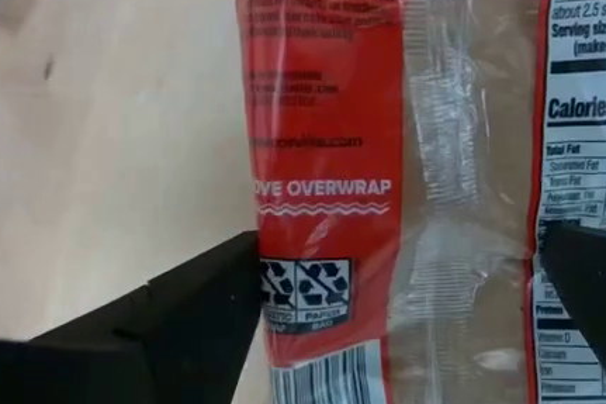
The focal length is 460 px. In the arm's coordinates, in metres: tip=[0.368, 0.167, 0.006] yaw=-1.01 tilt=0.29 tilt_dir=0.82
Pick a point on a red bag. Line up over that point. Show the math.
Red bag: at (460, 165)
Spot straight below the gripper: (407, 249)
Gap right in the image ≈ 0.011 m
Gap up in the image ≈ 0.020 m
Image right, in the arm's axes = (cos(yaw), sin(yaw)) = (cos(-1.01), sin(-1.01)) = (0.532, -0.847)
Image up, in the arm's axes = (-sin(yaw), cos(yaw)) = (0.847, 0.532)
Move = gap right × image right + gap up × image up = 0.011 × (0.532, -0.847) + 0.020 × (0.847, 0.532) = (0.023, 0.001) m
Goal = tip + move = (0.368, 0.167) + (0.023, 0.001) = (0.391, 0.168) m
Distance to move = √(0.023² + 0.001²) = 0.023 m
Lined up before the move (within 0.02 m)? 0.023 ≥ 0.02, so no
